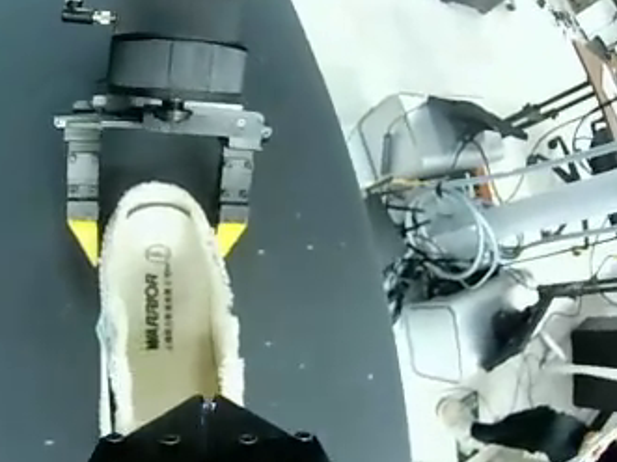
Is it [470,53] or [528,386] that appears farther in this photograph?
[470,53]

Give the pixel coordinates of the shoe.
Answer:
(161,334)

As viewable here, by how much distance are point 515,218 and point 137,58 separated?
1.047m

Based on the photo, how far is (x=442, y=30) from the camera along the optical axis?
1.832 meters

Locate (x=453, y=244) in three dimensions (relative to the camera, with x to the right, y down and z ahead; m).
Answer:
(0.415, 0.033, 1.064)

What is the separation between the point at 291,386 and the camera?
30.3 centimetres

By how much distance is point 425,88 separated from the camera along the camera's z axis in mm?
1624

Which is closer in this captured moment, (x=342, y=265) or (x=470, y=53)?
(x=342, y=265)

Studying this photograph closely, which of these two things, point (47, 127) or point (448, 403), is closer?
point (47, 127)

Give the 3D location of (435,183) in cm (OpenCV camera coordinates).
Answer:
(35.0, -12.9, 103.3)

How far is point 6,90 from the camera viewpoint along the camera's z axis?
0.237 m

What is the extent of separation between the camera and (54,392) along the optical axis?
0.717ft

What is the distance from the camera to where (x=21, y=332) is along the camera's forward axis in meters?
0.215

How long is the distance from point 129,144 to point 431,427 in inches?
55.82

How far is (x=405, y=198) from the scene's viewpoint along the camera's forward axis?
107.0 centimetres

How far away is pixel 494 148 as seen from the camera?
1181 millimetres

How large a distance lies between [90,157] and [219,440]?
0.196m

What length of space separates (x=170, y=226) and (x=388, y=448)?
301 mm
